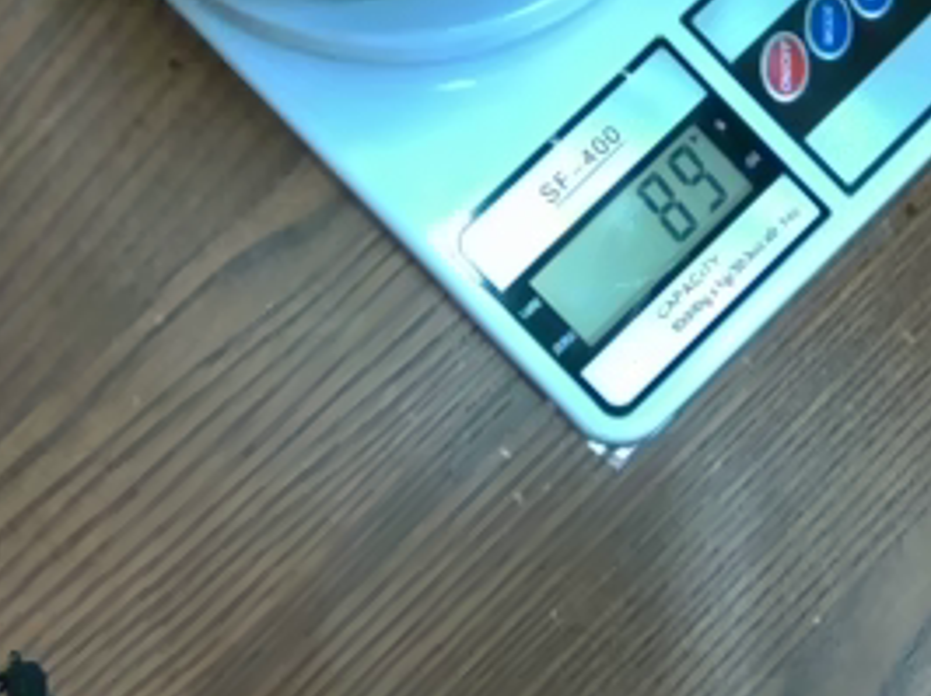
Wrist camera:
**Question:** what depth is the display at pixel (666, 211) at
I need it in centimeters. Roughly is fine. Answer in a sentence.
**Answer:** The display at pixel (666, 211) is at a depth of 25 centimeters.

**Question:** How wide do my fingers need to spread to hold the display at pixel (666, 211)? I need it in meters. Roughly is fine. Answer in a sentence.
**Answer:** The span of the display at pixel (666, 211) from edge to edge is 0.02 meters.

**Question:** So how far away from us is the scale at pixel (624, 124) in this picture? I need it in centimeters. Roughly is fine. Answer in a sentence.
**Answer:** The distance from the camera to the scale at pixel (624, 124) is 25 centimeters.

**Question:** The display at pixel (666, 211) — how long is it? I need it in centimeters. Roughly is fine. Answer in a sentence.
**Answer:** Tip to tip, the display at pixel (666, 211) measures about 5 centimeters.

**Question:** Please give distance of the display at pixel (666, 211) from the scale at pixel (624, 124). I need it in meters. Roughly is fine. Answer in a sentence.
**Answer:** The real-world distance between the display at pixel (666, 211) and the scale at pixel (624, 124) is approximately 0.02 meters.

